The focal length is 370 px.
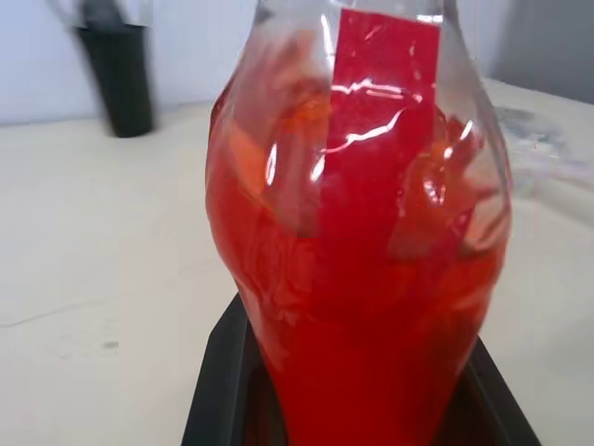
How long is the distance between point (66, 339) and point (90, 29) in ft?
1.156

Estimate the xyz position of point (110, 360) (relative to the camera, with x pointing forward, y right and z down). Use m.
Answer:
(0.186, -0.097, 0.070)

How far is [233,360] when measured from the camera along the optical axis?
62 millimetres

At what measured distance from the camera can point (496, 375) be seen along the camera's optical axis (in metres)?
0.064

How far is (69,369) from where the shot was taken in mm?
181

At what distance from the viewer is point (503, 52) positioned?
828mm

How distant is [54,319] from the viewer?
208 millimetres

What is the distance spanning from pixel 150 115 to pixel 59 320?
31.4cm

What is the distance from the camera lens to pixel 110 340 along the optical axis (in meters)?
0.197

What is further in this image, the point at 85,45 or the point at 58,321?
the point at 85,45

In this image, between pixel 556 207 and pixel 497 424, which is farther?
pixel 556 207

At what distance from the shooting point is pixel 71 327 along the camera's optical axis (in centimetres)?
20.3

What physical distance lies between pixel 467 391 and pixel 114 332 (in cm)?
19.4

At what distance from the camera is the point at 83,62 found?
45.3 cm

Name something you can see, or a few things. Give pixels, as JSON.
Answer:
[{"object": "drink", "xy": [353, 308]}]

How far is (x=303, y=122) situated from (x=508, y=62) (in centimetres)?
96.1

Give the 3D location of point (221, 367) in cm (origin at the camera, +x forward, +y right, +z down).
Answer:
(6.1, -1.3, 2.4)
